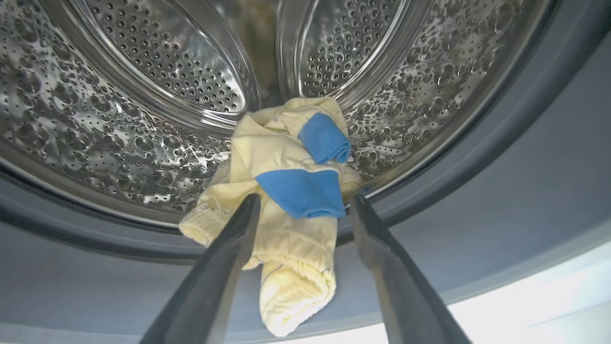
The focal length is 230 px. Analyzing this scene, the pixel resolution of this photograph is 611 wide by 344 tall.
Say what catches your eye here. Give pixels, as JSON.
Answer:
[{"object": "grey gasket", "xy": [477, 191]}, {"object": "clothes", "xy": [286, 181]}]

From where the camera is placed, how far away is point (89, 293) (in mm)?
137

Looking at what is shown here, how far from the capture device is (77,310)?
0.125 metres

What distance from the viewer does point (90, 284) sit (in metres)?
0.141

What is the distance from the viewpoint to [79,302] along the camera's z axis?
0.129 meters
